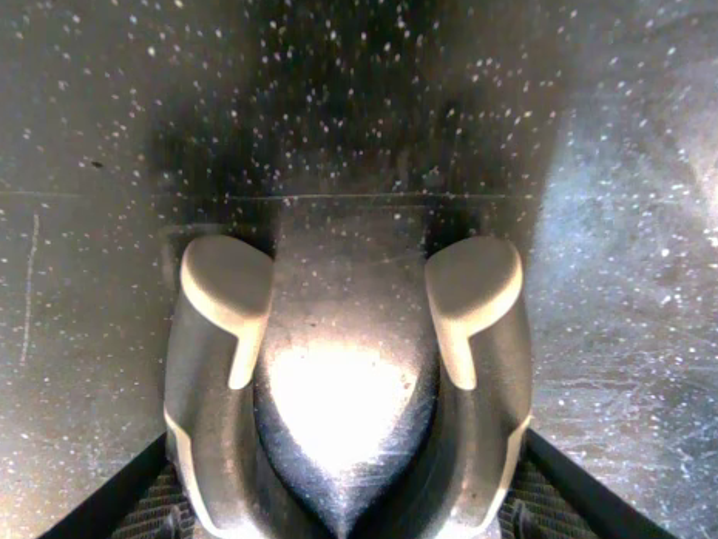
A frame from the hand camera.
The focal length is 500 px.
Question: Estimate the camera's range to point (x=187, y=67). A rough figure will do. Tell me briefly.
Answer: 7 cm from the camera.

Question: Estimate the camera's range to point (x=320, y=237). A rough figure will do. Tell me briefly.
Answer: 8 cm from the camera.

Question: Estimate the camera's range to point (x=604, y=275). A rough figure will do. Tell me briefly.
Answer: 9 cm from the camera.

